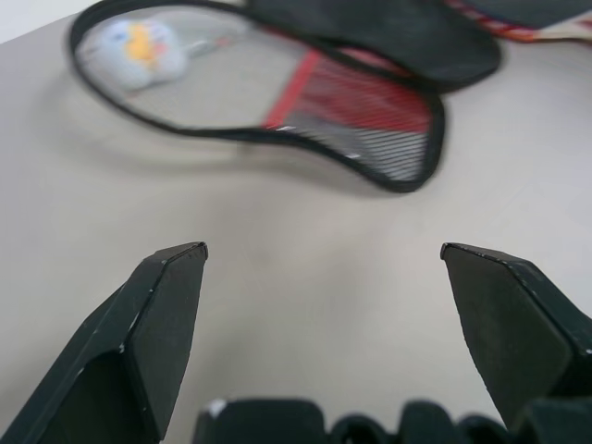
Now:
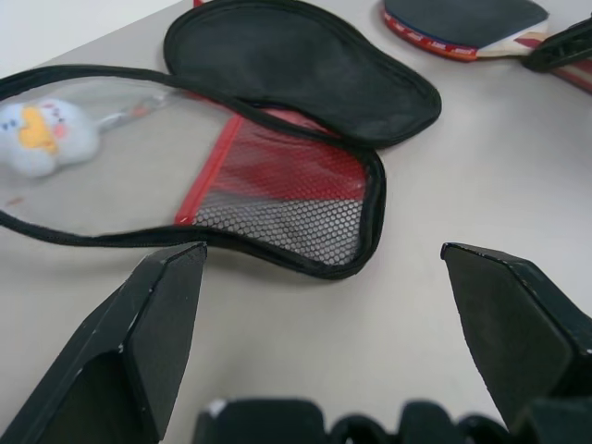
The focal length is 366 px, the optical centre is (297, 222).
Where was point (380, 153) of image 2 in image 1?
[443, 96]
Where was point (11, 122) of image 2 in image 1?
[118, 36]
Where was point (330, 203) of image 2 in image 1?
[396, 133]
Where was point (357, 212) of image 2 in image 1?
[420, 142]
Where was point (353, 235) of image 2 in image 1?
[417, 160]
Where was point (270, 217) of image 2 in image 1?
[342, 137]
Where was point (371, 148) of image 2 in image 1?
[435, 90]
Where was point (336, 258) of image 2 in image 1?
[402, 176]
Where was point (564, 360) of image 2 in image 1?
on the gripper
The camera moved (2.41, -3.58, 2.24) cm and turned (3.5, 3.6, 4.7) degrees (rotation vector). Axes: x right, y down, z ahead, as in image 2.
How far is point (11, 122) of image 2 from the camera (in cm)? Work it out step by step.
In image 1: (118, 36)
Lens distortion: too large to triangulate
Estimated depth ≈ 19.1 cm
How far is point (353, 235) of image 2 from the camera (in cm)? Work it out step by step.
In image 1: (417, 160)
Lens distortion: small
Corrected for the turn = (417, 160) rotated by (-3.5, -3.6, -4.7) degrees = (387, 175)
Shift in y = 175 − 235 = -60 px
Pixels from centre = 175 − 222 = -47 px
Depth = (focal length × move down − pixels from centre × move ahead) / shift = (366 × (-3.58) − (-47) × 2.24) / (-60) = (-1310.28 − (-105.28)) / (-60) = -1205 / (-60) = 20.1 cm
